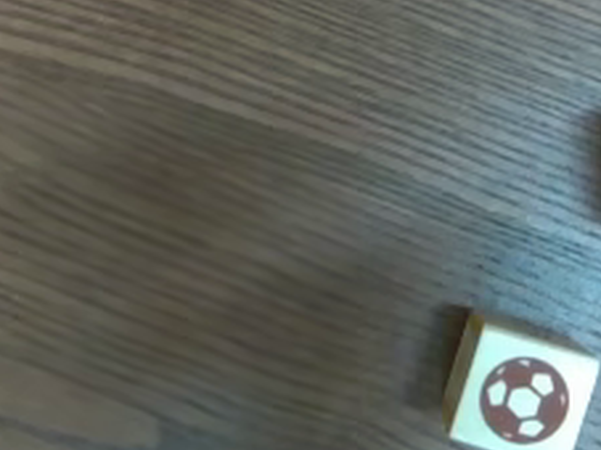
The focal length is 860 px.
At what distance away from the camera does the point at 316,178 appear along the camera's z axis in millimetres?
241

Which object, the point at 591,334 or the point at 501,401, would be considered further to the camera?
the point at 591,334

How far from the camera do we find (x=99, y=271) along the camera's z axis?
9.71 inches

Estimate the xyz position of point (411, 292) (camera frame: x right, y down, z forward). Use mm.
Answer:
(31, 19, 240)

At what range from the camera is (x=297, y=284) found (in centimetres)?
24.2

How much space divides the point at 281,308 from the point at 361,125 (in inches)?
2.19

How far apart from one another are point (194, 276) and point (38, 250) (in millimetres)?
45

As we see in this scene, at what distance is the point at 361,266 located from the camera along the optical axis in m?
0.241

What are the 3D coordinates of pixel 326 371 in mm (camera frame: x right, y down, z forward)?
(8, 41, 242)

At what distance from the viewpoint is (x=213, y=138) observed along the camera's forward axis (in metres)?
0.243

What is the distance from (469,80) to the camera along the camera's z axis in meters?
0.237

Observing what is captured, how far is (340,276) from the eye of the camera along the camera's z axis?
0.791 feet

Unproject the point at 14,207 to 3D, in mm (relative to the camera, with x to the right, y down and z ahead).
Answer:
(-80, -5, 248)

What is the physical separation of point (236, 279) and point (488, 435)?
0.267 ft

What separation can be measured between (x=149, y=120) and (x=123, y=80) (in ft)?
0.044

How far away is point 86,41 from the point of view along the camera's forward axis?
0.246 meters

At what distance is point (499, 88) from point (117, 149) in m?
0.108

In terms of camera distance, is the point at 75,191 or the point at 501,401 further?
the point at 75,191

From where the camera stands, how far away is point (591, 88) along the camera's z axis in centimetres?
23.4

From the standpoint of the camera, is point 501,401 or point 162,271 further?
point 162,271

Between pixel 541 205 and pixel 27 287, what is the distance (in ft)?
0.480
